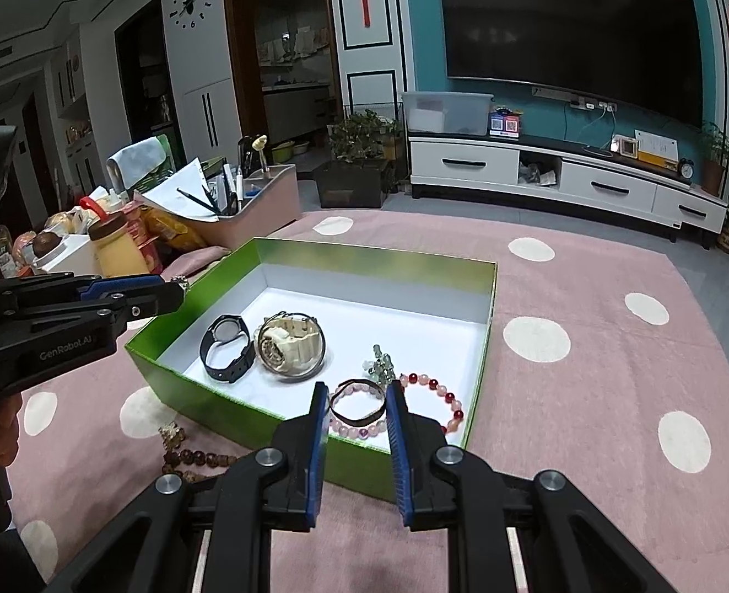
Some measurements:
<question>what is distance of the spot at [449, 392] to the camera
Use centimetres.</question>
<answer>about 26 cm</answer>
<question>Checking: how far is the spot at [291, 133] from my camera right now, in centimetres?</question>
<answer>about 315 cm</answer>
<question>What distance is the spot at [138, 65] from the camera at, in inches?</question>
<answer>about 100 in</answer>
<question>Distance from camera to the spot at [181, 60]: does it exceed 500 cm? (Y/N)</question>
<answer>N</answer>
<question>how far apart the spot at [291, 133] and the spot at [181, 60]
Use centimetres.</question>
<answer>about 140 cm</answer>
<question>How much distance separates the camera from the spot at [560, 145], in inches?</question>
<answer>about 59 in</answer>
